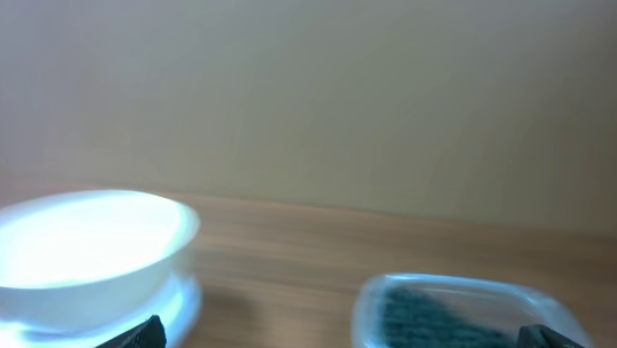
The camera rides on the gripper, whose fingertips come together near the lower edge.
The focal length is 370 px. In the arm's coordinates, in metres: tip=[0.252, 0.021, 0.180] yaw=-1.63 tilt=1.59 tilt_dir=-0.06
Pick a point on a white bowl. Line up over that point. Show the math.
White bowl: pixel (83, 247)
Where the gripper would land: below the image
Offset right in the image ~ -0.266 m
Offset up in the image ~ 0.253 m
Image right, in the arm's axes = (cos(yaw), sin(yaw)) = (cos(-1.63), sin(-1.63)) = (-0.059, -0.998)
Image up, in the arm's axes = (-sin(yaw), cos(yaw)) = (0.998, -0.059)
Move = offset right * image right + offset up * image up = -0.266 * (-0.059, -0.998) + 0.253 * (0.998, -0.059) = (0.268, 0.251) m
Target = tip + move = (0.252, 0.021) + (0.268, 0.251) = (0.520, 0.272) m
Distance to move = sqrt(0.268**2 + 0.251**2) = 0.367 m
Lined up to begin with (within 0.02 m)? 0.367 >= 0.02, so no
